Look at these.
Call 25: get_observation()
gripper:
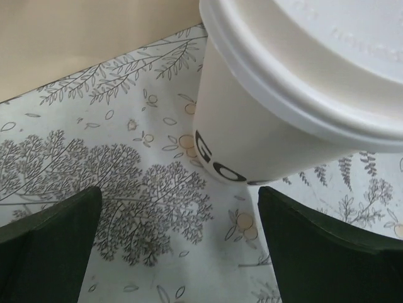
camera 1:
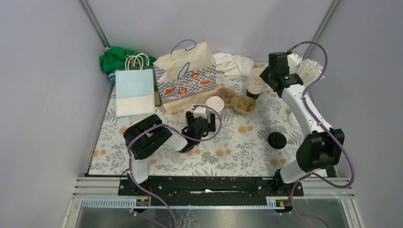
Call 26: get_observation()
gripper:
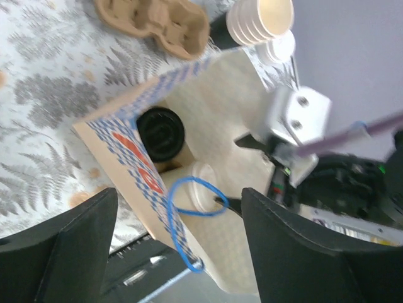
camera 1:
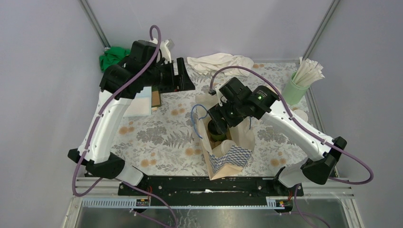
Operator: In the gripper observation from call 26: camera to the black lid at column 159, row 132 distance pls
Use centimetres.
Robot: 41.1
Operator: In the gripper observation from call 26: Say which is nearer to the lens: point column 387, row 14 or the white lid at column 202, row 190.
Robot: white lid at column 202, row 190
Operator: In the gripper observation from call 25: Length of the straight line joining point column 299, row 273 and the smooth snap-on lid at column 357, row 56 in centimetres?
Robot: 7.7
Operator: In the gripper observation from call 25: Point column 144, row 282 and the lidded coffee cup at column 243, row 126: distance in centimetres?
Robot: 10.0
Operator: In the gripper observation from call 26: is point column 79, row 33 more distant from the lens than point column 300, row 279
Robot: yep
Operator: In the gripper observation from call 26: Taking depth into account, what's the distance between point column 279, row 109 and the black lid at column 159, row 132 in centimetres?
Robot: 24.2
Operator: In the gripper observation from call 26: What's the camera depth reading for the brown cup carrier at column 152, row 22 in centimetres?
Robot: 47.0
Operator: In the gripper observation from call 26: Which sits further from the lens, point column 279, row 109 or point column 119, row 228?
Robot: point column 119, row 228
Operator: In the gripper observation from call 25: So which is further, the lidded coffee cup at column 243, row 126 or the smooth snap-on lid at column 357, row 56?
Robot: lidded coffee cup
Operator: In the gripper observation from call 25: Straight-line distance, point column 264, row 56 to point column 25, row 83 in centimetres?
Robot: 15.9
